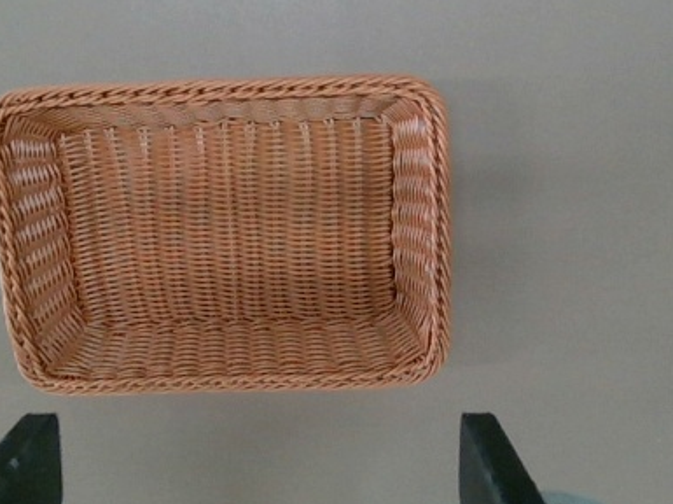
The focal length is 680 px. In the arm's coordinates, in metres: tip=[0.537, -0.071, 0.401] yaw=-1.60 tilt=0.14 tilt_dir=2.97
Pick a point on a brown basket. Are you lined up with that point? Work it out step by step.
Brown basket: pixel (434, 237)
Going straight down, the gripper lands at: (300, 141)
Gap right in the image ≈ 0.099 m
Gap up in the image ≈ -0.064 m
Image right, in the arm's axes = (cos(yaw), sin(yaw)) = (cos(-1.60), sin(-1.60)) = (-0.029, -1.000)
Image up, in the arm's axes = (-sin(yaw), cos(yaw)) = (1.000, -0.029)
Move = gap right × image right + gap up × image up = 0.099 × (-0.029, -1.000) + (-0.064) × (1.000, -0.029) = (-0.067, -0.097) m
New position = tip + move = (0.537, -0.071) + (-0.067, -0.097) = (0.470, -0.168) m
Distance to move = √((-0.067)² + (-0.097)²) = 0.118 m
Lined up (within 0.02 m)? 0.118 ≥ 0.02, so no
